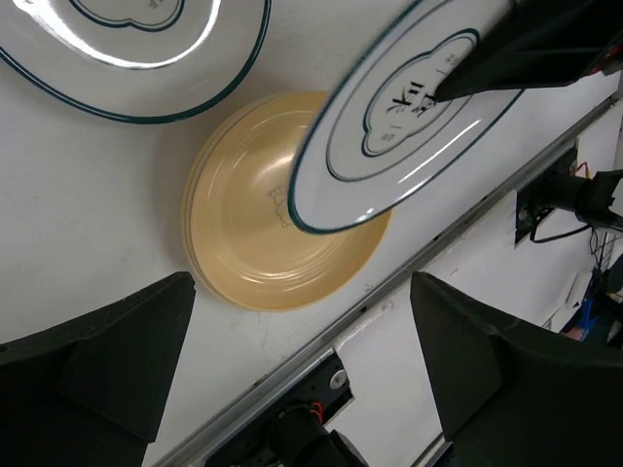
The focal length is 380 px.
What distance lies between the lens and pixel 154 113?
10.31 inches

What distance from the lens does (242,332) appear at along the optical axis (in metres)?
0.384

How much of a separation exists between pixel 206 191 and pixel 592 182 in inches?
25.00

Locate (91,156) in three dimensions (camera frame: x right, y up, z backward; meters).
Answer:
(-0.150, 0.056, -0.253)

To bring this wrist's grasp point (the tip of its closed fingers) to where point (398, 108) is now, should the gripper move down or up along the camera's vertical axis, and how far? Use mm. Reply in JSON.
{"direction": "up", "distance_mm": 82}

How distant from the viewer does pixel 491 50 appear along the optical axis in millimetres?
178

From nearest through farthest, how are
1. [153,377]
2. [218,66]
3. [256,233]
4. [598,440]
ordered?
[598,440] → [153,377] → [218,66] → [256,233]

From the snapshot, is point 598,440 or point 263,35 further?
point 263,35

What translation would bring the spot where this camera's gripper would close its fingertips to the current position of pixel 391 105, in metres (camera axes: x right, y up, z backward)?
(0.044, 0.081, -0.035)

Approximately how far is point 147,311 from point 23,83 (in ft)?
0.655

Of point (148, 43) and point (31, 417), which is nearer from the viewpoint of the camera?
point (31, 417)

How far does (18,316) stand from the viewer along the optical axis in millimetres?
259

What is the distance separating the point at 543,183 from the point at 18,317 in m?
0.752

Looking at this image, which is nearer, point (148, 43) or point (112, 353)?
point (112, 353)

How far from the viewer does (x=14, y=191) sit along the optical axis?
23.5 cm

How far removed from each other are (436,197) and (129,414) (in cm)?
46.9

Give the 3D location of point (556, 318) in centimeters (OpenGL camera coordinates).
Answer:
(63.9, -21.0, -99.6)

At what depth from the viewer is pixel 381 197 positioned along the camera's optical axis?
0.237 m

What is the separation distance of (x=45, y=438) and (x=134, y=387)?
32 mm

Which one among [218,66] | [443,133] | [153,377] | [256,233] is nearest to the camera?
[153,377]

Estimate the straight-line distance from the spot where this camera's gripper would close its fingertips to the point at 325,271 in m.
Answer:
0.246

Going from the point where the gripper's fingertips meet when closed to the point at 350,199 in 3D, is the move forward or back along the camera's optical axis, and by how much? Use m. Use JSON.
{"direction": "forward", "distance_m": 0.069}

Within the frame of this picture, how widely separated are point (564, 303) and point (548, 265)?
0.822 ft

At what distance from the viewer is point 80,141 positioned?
0.810 feet

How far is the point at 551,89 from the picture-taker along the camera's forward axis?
23.21 inches

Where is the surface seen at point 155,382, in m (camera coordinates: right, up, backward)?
(-0.048, -0.043, -0.114)

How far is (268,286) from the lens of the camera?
1.181 ft
